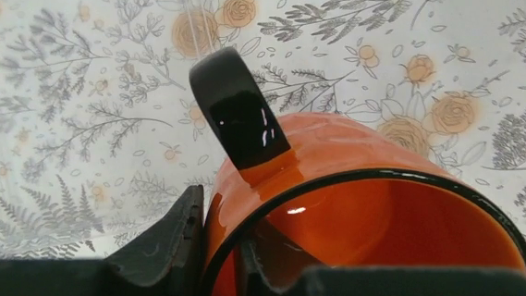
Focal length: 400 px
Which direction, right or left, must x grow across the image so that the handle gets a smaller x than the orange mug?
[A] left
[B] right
B

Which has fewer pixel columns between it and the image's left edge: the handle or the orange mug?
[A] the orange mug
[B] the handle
B

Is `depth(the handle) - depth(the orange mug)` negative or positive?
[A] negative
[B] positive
A

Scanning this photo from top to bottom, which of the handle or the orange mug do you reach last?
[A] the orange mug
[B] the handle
A

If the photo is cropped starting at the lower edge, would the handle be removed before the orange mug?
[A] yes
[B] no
B

